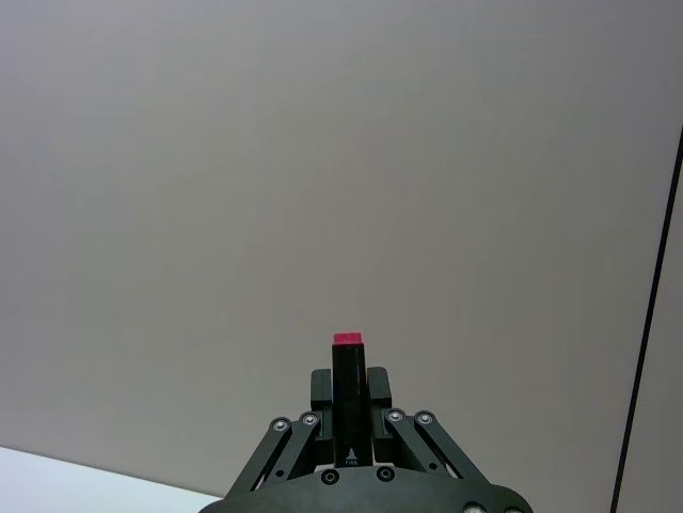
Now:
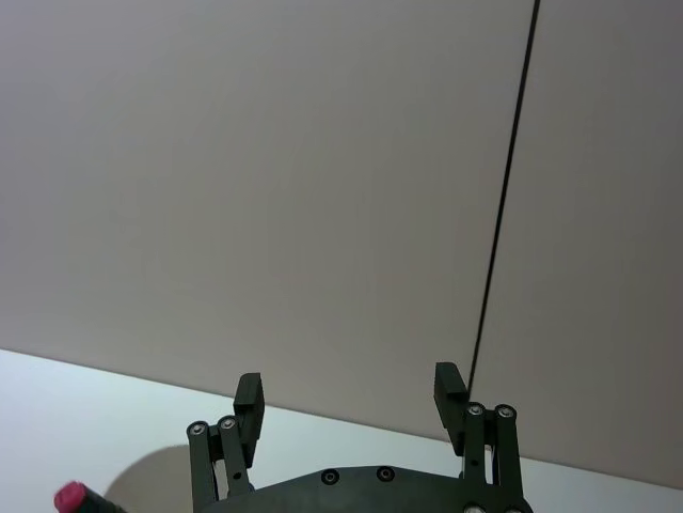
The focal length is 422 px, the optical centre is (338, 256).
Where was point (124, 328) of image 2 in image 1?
[160, 417]
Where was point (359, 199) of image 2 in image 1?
[451, 277]
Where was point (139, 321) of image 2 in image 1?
[179, 409]
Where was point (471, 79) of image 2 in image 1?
[585, 151]
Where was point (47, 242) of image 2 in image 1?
[82, 318]
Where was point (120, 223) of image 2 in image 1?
[168, 299]
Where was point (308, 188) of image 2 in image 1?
[393, 265]
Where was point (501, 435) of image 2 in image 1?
on the gripper
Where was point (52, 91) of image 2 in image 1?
[110, 158]
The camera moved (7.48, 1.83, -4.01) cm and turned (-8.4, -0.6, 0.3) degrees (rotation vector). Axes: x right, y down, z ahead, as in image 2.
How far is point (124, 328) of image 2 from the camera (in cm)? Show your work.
In image 1: (160, 417)
Lens distortion: small
Without the rotation = (160, 417) rotated by (8.4, 0.6, -0.3) degrees = (173, 350)
Shift in x = 173 - 124 = 49 px
Pixels from centre = 173 - 338 = -165 px
Depth = (focal length × move right - pixels from centre × move ahead) / shift = (422 × 7.48 - (-165) × (-4.01)) / 49 = (3156.56 - 661.65) / 49 = 2494.91 / 49 = 50.9 cm
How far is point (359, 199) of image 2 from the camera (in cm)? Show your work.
In image 1: (451, 277)
Lens distortion: small
Without the rotation = (451, 277) rotated by (8.4, 0.6, -0.3) degrees = (456, 214)
Shift in x = 456 - 359 = 97 px
Pixels from centre = 456 - 338 = 118 px
Depth = (focal length × move right - pixels from centre × move ahead) / shift = (422 × 7.48 - 118 × (-4.01)) / 97 = (3156.56 - (-473.18)) / 97 = 3629.74 / 97 = 37.4 cm
